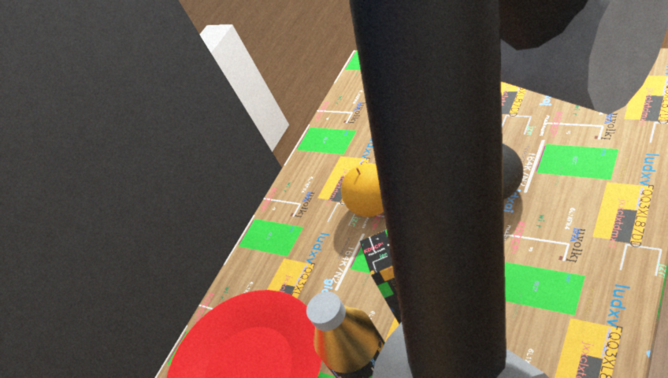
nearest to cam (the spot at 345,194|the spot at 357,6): The spot at 357,6.
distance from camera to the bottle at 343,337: 538 mm.
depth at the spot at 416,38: 239 mm.
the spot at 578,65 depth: 310 mm.
